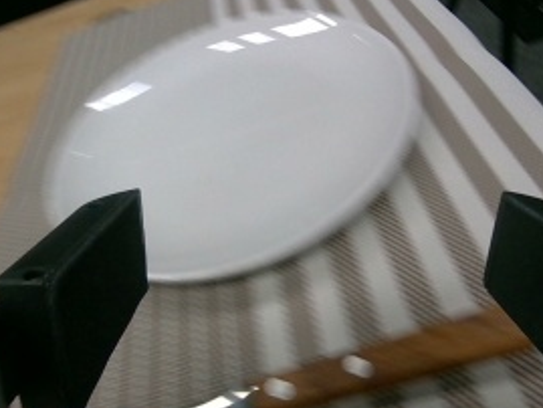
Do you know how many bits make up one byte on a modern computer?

Eight bits

Pixel (420, 110) or pixel (507, 360), farther from camera?

Pixel (420, 110).

What's the distance to the point at (370, 362) from the camera position?

Around 15 centimeters.

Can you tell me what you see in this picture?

I see a shiny white plate on a striped cloth, with a riveted wooden-handled utensil in front of it and parts of my dark gripper at the sides.

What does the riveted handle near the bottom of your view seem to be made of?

Wood

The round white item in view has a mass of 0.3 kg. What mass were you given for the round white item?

Its mass is 0.3 kg.

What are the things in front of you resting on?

A brown and white striped cloth

What depth would a depth sensor at the camera report for pixel (83, 51)?

Around 38 centimeters.

